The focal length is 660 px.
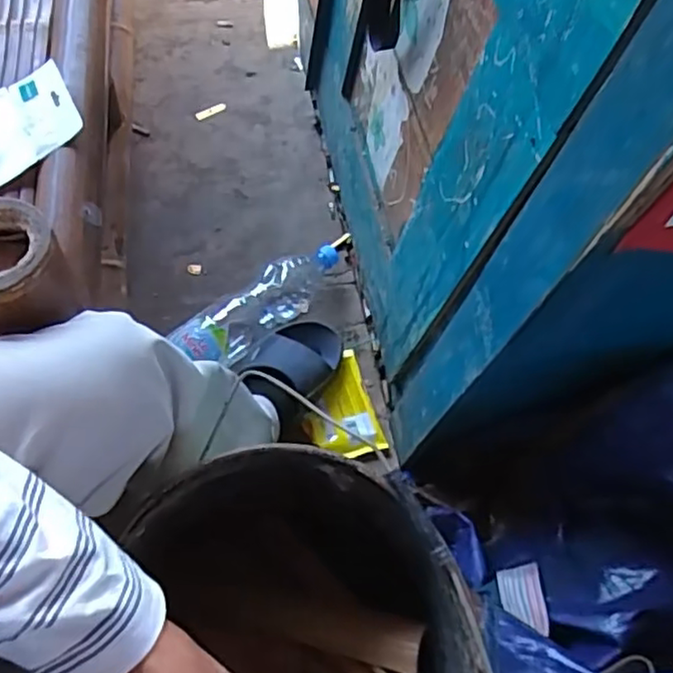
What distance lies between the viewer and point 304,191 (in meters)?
1.089

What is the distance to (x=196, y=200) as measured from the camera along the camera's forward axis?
1.062 metres

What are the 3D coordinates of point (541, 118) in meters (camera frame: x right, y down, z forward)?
(0.141, -0.157, 0.488)

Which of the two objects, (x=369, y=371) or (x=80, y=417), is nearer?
(x=80, y=417)

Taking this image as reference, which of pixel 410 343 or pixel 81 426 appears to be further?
pixel 410 343

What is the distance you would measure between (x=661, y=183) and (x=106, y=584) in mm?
376

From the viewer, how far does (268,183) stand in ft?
3.577

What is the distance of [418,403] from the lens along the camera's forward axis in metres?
0.822

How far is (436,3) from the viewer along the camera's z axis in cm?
66.2

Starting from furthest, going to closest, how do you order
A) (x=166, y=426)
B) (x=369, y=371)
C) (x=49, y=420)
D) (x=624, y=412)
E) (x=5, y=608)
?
(x=369, y=371) → (x=624, y=412) → (x=166, y=426) → (x=49, y=420) → (x=5, y=608)

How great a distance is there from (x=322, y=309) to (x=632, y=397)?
0.461 meters

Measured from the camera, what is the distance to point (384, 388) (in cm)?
98.9

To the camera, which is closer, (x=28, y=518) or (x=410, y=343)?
(x=28, y=518)

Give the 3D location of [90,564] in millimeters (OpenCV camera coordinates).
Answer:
(-141, 128, 365)

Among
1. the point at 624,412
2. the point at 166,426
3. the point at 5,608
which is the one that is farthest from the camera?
the point at 624,412

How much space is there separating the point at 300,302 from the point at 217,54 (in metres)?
0.558

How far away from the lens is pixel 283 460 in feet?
1.792

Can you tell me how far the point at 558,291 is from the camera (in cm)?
49.5

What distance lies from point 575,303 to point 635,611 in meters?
0.293

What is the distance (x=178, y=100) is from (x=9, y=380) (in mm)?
877

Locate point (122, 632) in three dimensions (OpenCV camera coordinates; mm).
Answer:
(-120, 161, 360)

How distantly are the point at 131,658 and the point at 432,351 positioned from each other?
485mm

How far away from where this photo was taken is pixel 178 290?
99.8cm
